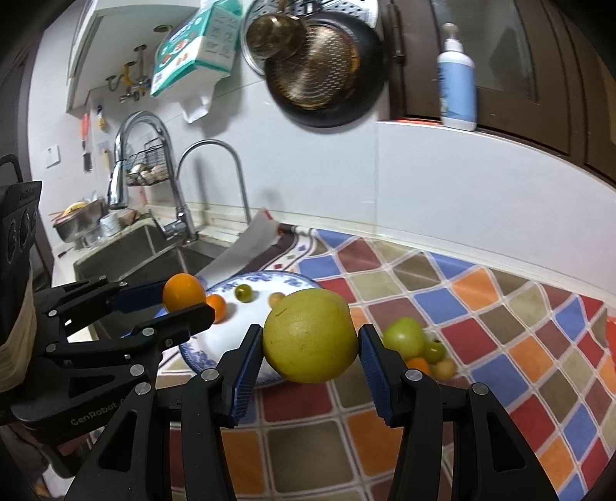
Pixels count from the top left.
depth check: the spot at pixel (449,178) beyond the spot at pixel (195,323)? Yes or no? Yes.
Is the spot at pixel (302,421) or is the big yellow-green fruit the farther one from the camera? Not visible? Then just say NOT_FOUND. spot at pixel (302,421)
